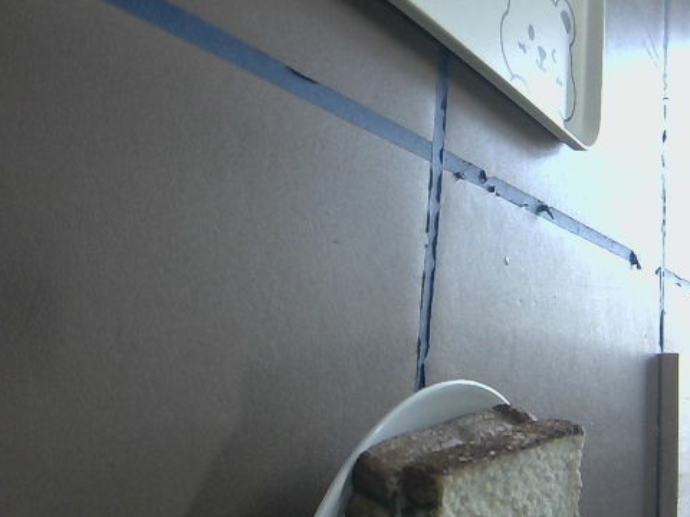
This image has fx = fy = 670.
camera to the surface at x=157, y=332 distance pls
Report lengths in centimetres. 20.9 cm
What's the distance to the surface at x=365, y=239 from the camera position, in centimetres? 28.8 cm
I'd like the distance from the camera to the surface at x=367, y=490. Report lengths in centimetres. 22.2 cm
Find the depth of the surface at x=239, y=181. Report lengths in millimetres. 235 mm
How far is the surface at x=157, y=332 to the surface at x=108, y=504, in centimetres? 5.1 cm
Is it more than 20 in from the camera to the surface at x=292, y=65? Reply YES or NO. NO
